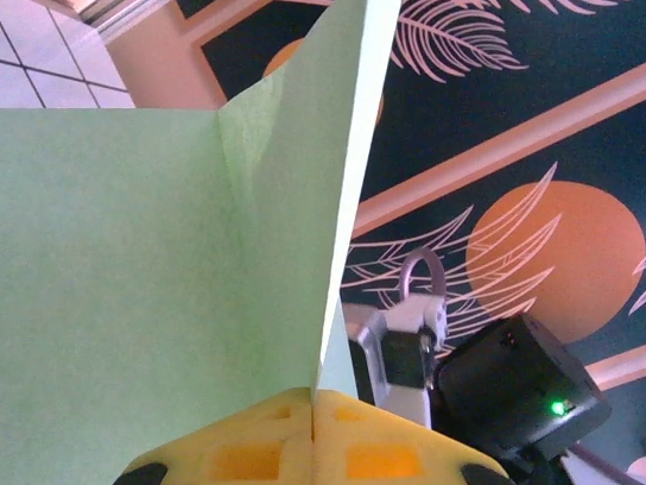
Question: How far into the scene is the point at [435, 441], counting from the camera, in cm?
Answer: Roughly 7.1 cm from the viewpoint.

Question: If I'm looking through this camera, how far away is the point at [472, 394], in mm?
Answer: 253 mm or so.

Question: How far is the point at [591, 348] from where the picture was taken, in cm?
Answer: About 68.0 cm.

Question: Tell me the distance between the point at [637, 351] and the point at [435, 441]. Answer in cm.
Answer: About 74.6 cm.

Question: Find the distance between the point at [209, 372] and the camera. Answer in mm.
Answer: Around 131 mm.

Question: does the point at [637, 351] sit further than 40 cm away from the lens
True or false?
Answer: true

